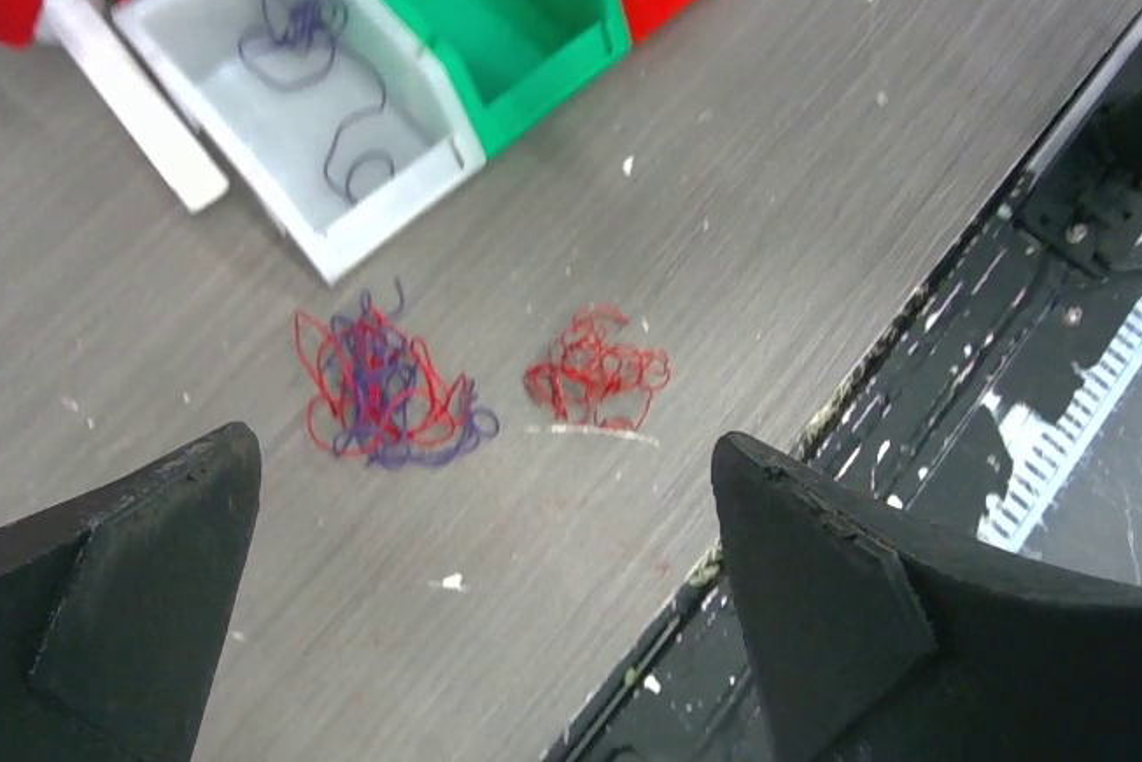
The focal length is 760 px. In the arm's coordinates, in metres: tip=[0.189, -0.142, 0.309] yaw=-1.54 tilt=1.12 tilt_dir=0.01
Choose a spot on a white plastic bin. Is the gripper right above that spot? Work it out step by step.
White plastic bin: at (188, 18)
Spot straight below the gripper: (470, 502)
Error right in the picture ≈ -0.164 m
Error up in the picture ≈ 0.270 m
Picture right, in the arm's axes = (cos(yaw), sin(yaw)) = (cos(-1.54), sin(-1.54)) = (0.031, -1.000)
Picture up, in the arm's axes = (-sin(yaw), cos(yaw)) = (1.000, 0.031)
Move = error right × picture right + error up × picture up = -0.164 × (0.031, -1.000) + 0.270 × (1.000, 0.031) = (0.265, 0.172) m
Target = tip + move = (0.189, -0.142) + (0.265, 0.172) = (0.454, 0.030) m
Length of the move = √(0.265² + 0.172²) = 0.316 m
Lined up (within 0.02 m)? 0.316 ≥ 0.02, so no
